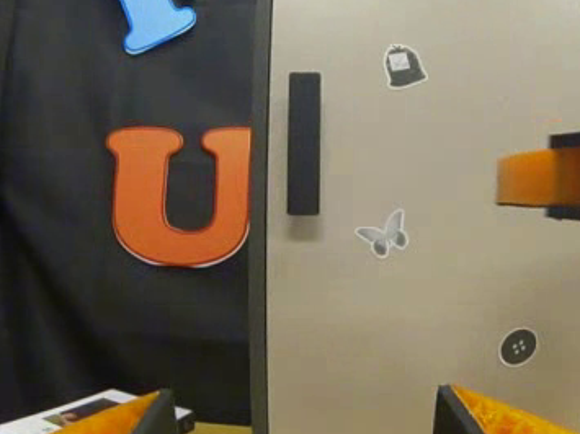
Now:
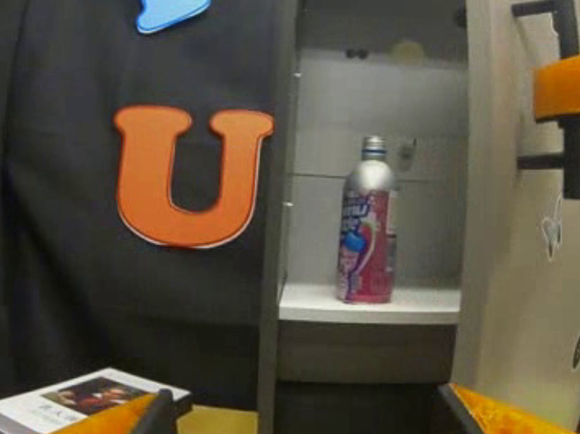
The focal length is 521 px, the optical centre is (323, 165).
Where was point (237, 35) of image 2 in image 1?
[225, 52]
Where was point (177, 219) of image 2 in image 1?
[173, 239]
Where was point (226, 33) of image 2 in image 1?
[213, 50]
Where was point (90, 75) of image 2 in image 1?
[80, 98]
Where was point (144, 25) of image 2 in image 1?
[131, 46]
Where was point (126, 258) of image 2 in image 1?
[125, 279]
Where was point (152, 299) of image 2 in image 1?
[152, 318]
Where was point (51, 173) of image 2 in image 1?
[46, 197]
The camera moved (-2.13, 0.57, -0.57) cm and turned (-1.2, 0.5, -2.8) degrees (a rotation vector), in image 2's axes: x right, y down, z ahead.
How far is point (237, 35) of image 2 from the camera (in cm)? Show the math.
Same point in image 1: (225, 52)
Lens distortion: too large to triangulate
Depth by eye ≈ 97.5 cm
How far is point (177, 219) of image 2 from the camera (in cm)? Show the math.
Same point in image 1: (173, 239)
Lens distortion: too large to triangulate
Depth by eye ≈ 90.4 cm
